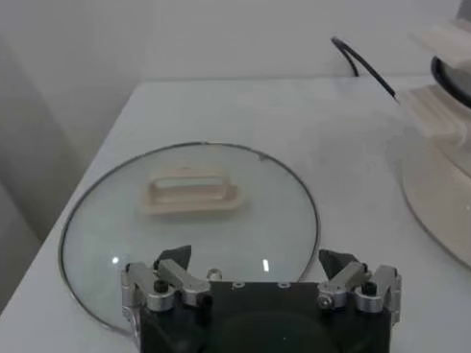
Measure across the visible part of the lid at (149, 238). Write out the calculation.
True size ≈ 27.9 cm
Opposite edges: (60, 266), (307, 190)
Apparent size = √((307 - 60)² + (266 - 190)²) = 258 px
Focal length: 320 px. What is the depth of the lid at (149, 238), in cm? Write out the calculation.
Depth = focal length · true size / apparent size = 320 · 27.9 / 258 = 34.6 cm
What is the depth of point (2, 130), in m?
0.698
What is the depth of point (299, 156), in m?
0.441
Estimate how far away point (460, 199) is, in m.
0.286
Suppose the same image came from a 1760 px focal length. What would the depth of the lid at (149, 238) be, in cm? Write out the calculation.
Depth = focal length · true size / apparent size = 1760 · 27.9 / 258 = 190.3 cm
